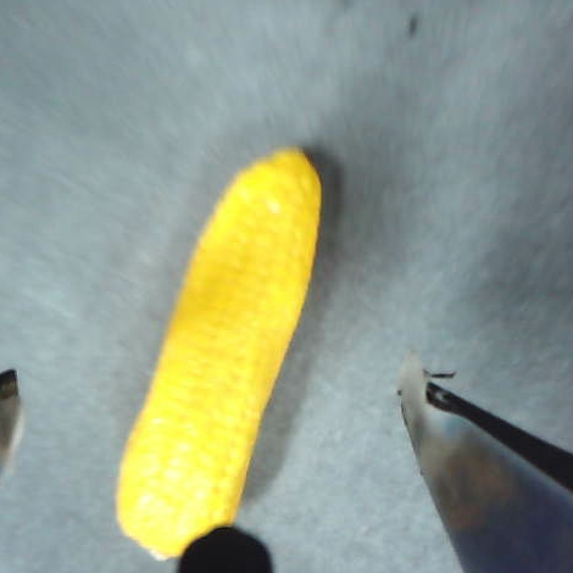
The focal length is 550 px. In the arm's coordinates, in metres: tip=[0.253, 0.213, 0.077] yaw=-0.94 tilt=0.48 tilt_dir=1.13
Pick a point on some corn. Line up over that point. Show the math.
Corn: at (189, 446)
Going straight down, the gripper lands at: (241, 371)
Gap right in the picture ~ -0.014 m
Gap up in the picture ~ -0.023 m
Picture right, in the arm's axes = (cos(yaw), sin(yaw)) = (cos(-0.94), sin(-0.94)) = (0.590, -0.808)
Picture up, in the arm's axes = (-sin(yaw), cos(yaw)) = (0.808, 0.590)
Move = gap right * picture right + gap up * picture up = -0.014 * (0.590, -0.808) + (-0.023) * (0.808, 0.590) = (-0.027, -0.002) m
New position = tip + move = (0.253, 0.213) + (-0.027, -0.002) = (0.226, 0.211) m
Distance to move = sqrt((-0.027)**2 + (-0.002)**2) = 0.027 m
Lined up to begin with (within 0.02 m)? 0.027 >= 0.02, so no
